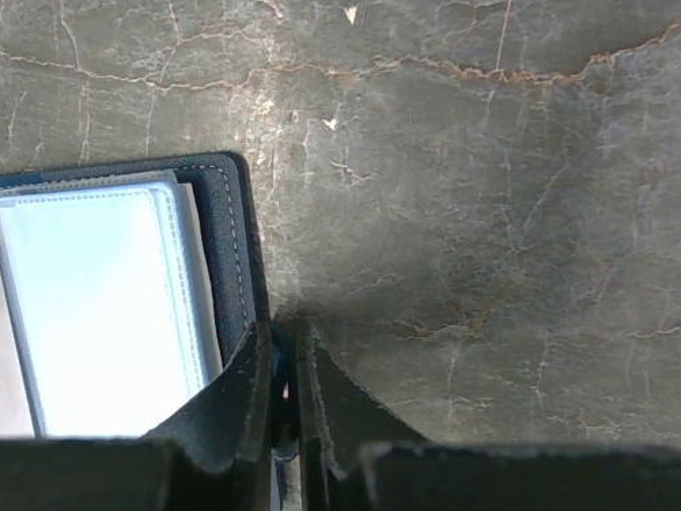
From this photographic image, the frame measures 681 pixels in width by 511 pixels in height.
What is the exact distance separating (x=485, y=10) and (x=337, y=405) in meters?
0.09

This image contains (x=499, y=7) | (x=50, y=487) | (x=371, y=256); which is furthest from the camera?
(x=371, y=256)

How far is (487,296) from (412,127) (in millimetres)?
43

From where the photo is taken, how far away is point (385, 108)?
133 millimetres

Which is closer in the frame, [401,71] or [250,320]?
[401,71]

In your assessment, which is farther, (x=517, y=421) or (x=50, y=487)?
(x=517, y=421)

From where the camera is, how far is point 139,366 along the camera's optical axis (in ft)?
0.52

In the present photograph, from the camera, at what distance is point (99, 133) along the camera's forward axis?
15.2cm

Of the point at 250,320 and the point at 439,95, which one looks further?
the point at 250,320

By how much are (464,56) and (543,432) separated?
0.293ft

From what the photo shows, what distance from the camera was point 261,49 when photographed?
5.37 inches

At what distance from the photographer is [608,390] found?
13.8cm

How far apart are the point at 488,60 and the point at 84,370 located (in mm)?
132

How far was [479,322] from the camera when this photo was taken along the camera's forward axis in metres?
0.14

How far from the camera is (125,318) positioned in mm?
154

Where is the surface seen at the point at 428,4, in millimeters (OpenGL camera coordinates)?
(18, 53, -126)

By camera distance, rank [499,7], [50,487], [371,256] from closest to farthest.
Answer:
[50,487], [499,7], [371,256]

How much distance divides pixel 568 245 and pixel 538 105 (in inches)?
1.21

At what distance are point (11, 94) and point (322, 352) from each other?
114 millimetres

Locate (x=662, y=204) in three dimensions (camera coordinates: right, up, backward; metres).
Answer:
(0.066, 0.010, -0.125)

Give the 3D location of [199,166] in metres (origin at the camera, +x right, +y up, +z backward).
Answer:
(-0.036, 0.023, -0.147)

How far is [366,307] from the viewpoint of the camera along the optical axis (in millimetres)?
147

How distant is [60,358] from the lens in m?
0.16
